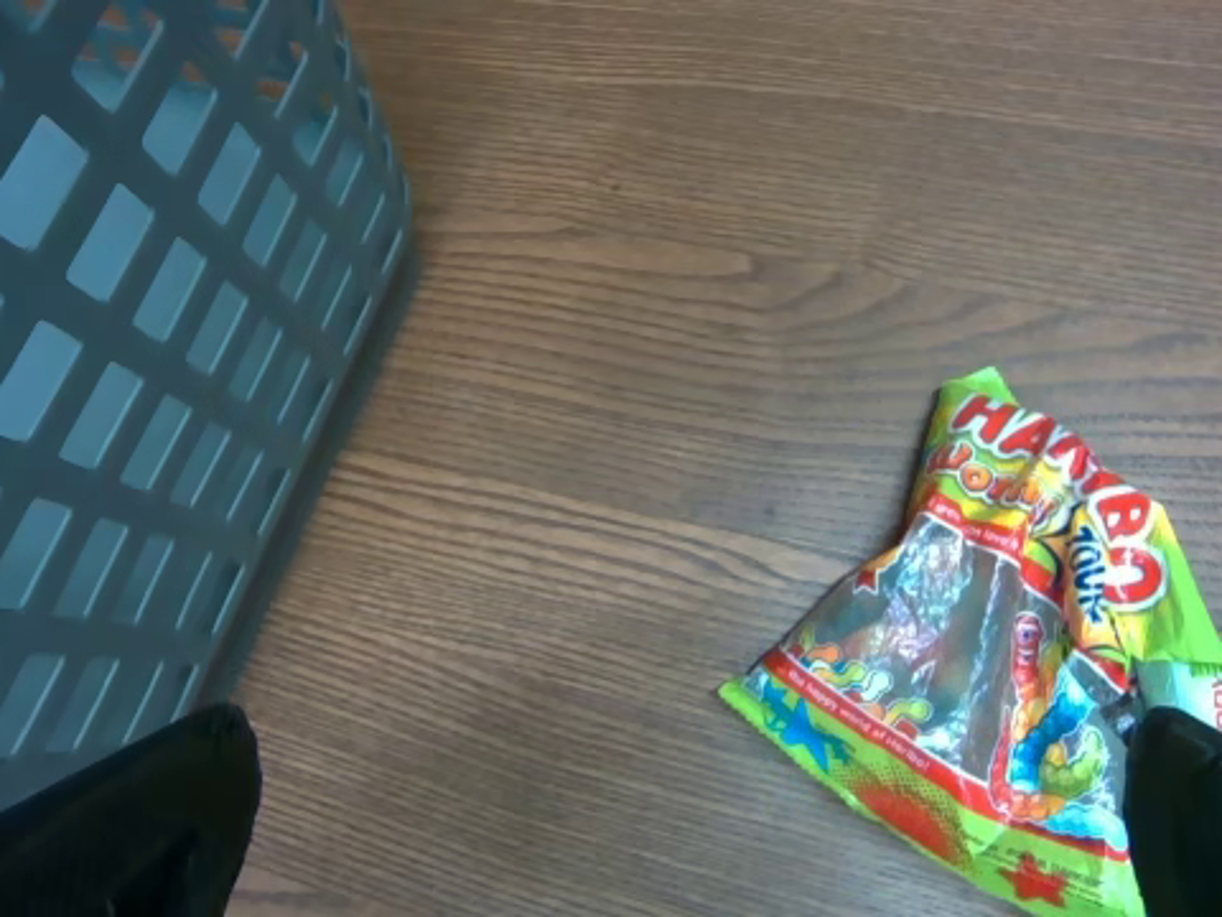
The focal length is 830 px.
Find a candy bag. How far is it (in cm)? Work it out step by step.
Location: (940, 691)
Opposite edges: (904, 835), (1149, 502)
Size in the image = sqrt((1149 - 904)**2 + (835 - 502)**2) = 413 px
Real size ~ 13.4 cm
Depth = focal length * real size / size in the image = 830 * 13.4 / 413 = 26.9 cm
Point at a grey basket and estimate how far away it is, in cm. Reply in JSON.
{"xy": [136, 199], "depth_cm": 19.6}
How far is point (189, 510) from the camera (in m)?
0.248
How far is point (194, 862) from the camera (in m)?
0.076
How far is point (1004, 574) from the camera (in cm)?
27.2
